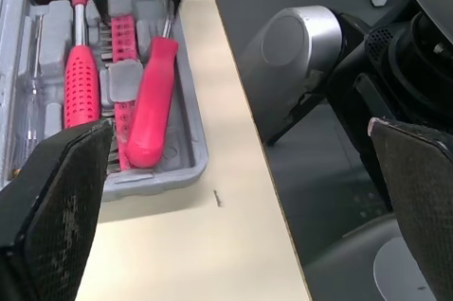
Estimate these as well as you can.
which is nearer, the dotted pink grip at pixel (x=121, y=25) or the pink-handled screwdriver at pixel (x=154, y=102)
Format: JSON
Answer:
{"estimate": "pink-handled screwdriver"}
Before the grasp: does the pink-handled screwdriver at pixel (x=154, y=102) fit within a 0.38 in grip aperture? Format: JSON
Answer:
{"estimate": false}
